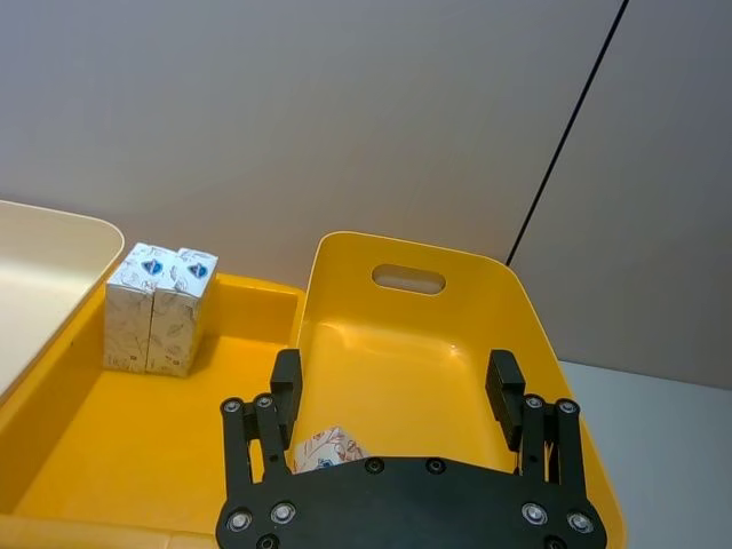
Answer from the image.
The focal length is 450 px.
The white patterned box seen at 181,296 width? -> ~37 mm
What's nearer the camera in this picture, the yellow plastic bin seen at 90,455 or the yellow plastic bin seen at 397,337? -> the yellow plastic bin seen at 90,455
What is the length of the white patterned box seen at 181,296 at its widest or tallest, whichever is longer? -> ~112 mm
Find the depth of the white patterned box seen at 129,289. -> ~344 mm
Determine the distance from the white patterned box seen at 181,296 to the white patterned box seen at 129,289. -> ~38 mm
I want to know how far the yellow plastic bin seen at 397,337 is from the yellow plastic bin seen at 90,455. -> ~308 mm
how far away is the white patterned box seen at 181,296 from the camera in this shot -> ~353 mm
